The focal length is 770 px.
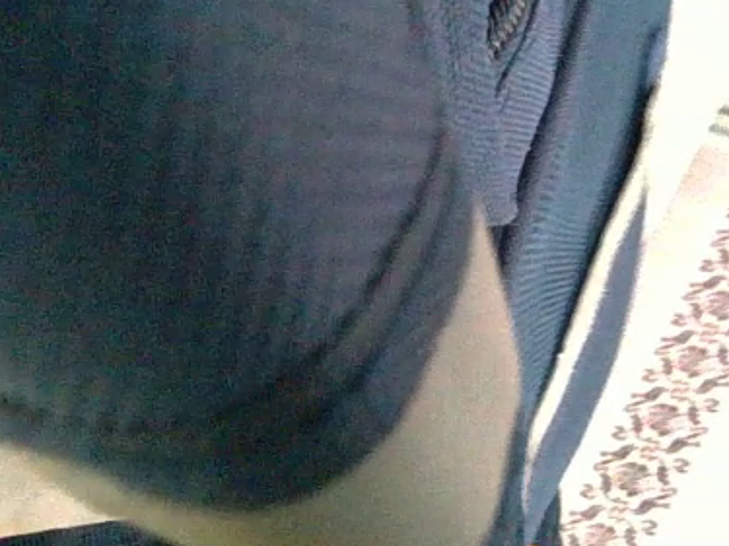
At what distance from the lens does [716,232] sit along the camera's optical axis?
28.76 inches

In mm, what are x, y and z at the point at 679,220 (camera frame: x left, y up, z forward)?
(-308, 52, 747)

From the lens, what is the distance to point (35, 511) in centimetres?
22.8

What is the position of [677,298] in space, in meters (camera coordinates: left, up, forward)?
(-0.293, -0.023, 0.719)

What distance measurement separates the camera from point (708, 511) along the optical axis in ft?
2.102

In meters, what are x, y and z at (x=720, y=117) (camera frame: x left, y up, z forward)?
(-0.352, 0.154, 0.752)

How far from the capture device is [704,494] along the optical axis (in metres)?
0.647

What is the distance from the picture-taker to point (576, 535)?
26.35 inches

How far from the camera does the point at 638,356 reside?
0.711m

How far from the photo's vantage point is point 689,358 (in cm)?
69.5

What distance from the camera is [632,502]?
664 millimetres

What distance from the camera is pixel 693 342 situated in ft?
2.293
